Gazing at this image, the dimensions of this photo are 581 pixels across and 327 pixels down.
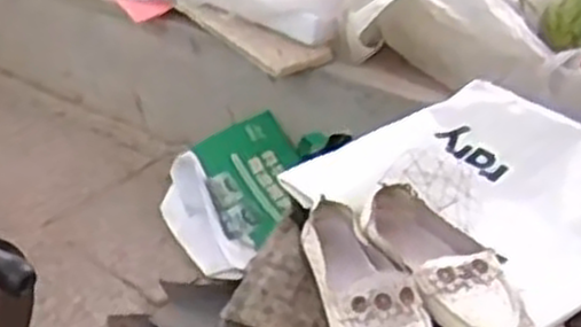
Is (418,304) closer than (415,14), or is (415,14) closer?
(418,304)

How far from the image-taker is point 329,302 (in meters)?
0.933

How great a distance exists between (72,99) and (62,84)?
0.122 feet

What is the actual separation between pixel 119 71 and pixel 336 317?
85.6 cm

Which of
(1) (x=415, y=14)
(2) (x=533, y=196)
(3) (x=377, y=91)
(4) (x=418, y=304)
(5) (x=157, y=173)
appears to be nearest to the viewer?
(4) (x=418, y=304)

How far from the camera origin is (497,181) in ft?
3.334

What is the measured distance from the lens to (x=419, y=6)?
1.140 metres

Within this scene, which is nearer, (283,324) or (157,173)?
(283,324)

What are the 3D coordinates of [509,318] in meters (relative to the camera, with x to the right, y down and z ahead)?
(0.195, 0.139, 0.870)

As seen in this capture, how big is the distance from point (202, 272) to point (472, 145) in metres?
0.451

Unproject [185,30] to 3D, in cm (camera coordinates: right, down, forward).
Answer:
(-17.4, -22.0, 144.2)

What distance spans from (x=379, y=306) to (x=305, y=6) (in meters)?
0.577

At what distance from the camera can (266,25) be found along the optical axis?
4.503 ft

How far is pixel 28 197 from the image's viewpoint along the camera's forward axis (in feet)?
4.704

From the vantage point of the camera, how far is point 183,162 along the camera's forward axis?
1.317 meters

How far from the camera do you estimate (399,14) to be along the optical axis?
1.209 metres

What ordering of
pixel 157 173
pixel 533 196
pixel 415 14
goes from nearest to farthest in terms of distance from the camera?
pixel 533 196
pixel 415 14
pixel 157 173

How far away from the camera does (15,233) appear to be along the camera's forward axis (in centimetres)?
135.5

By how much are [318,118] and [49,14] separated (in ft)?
1.999

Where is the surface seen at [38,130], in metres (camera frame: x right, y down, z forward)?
(-0.485, -0.062, 1.649)

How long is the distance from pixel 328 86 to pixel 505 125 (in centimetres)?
36.4

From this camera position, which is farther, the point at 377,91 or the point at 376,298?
the point at 377,91

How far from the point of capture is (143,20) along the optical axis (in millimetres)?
1436
